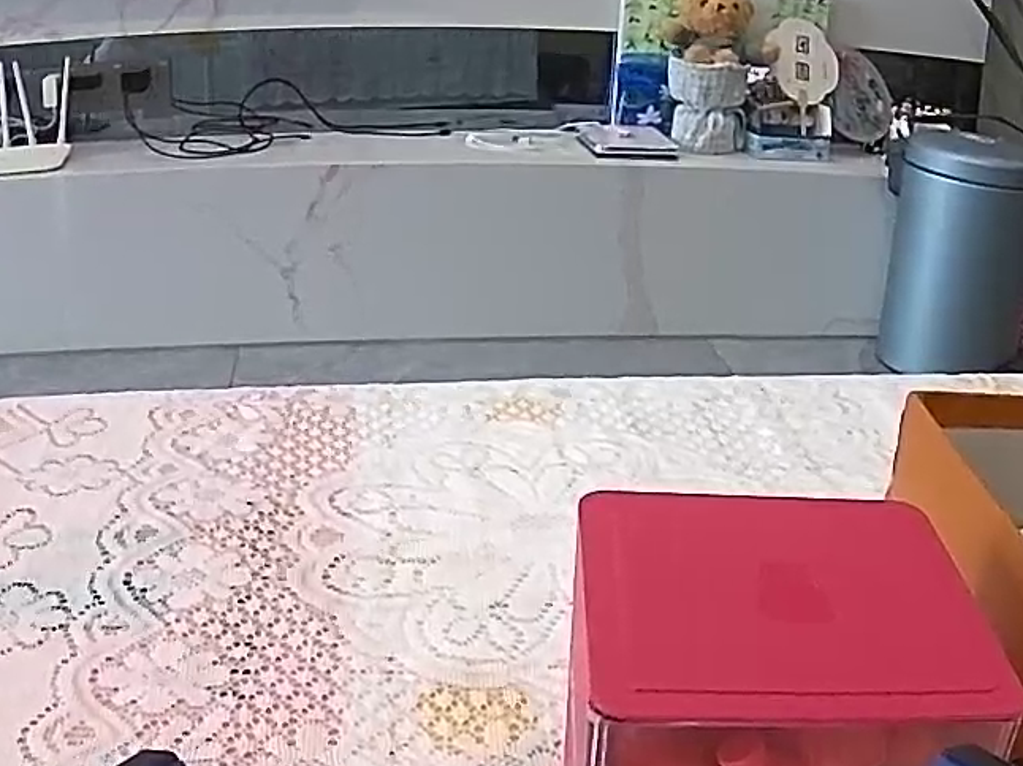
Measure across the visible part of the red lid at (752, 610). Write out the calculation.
Real span: about 11.7 cm
Edge pixels: (583, 605), (983, 617)
Span in the image = sqrt((983 - 583)^2 + (617 - 605)^2) = 400 px
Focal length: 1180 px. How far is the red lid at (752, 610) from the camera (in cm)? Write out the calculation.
Depth = focal length * real span / span in the image = 1180 * 11.7 / 400 = 34.5 cm
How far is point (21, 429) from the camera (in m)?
0.666
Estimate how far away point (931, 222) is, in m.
1.798
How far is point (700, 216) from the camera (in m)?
1.901
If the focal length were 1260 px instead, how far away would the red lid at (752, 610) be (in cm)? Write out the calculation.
Depth = focal length * real span / span in the image = 1260 * 11.7 / 400 = 36.9 cm
